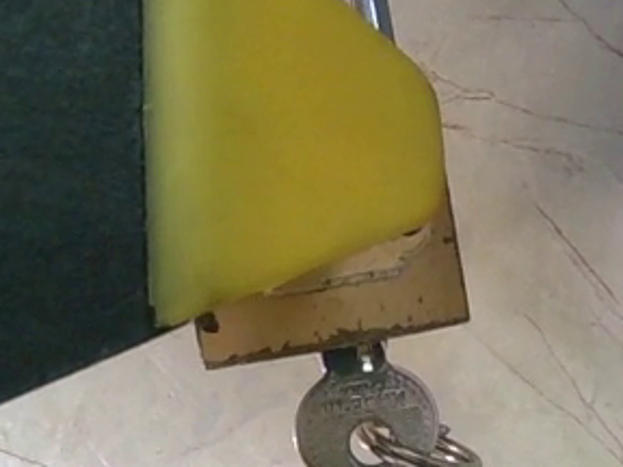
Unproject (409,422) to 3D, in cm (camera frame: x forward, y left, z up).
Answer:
(9.4, -1.1, -2.1)

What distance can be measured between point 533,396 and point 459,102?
46mm

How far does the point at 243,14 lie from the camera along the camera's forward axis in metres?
0.067

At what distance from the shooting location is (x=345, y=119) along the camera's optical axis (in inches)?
2.97

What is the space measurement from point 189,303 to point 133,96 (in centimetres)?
1.5

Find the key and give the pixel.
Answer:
(358, 418)

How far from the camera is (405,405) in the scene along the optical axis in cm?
9.4

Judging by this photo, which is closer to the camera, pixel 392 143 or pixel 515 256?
pixel 392 143

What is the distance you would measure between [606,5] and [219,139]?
0.261 feet

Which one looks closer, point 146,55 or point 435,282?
point 146,55

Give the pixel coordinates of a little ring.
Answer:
(444,455)

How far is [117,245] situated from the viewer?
0.201 feet

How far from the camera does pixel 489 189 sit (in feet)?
0.411

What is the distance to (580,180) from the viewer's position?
0.118 meters

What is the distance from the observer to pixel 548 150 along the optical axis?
0.399 feet

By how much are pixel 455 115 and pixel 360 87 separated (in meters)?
0.055

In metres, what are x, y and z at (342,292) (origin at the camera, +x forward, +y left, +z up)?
(0.088, -0.003, -0.006)

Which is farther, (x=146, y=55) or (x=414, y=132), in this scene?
(x=414, y=132)

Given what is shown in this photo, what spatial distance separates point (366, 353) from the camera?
3.70 inches
